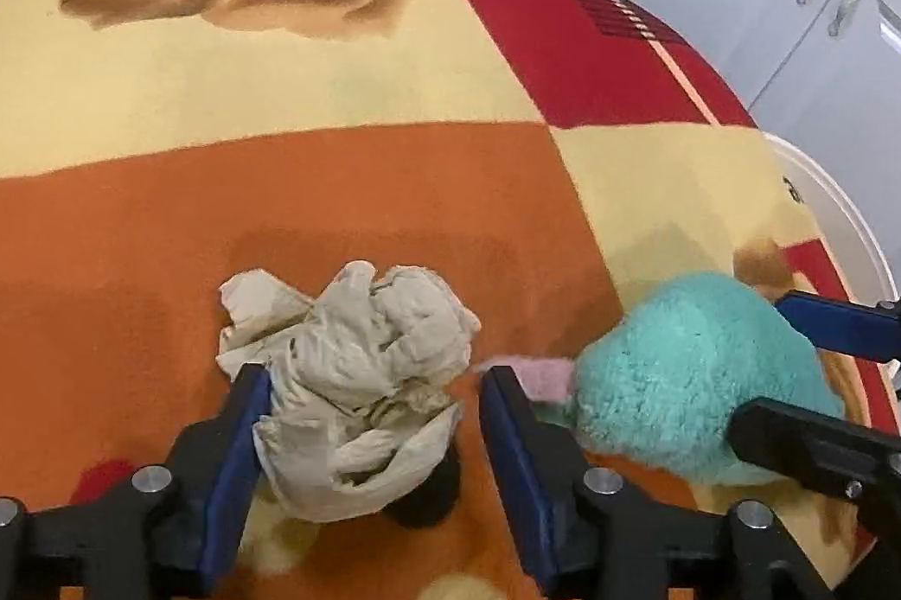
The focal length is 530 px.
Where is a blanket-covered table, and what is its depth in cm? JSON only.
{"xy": [209, 104], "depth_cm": 18.5}
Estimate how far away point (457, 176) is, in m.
0.187
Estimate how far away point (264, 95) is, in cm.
19.3
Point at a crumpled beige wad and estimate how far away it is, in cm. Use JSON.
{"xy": [357, 353], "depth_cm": 11.2}
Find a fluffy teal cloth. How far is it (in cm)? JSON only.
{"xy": [685, 372], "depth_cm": 11.2}
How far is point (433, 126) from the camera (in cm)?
19.9
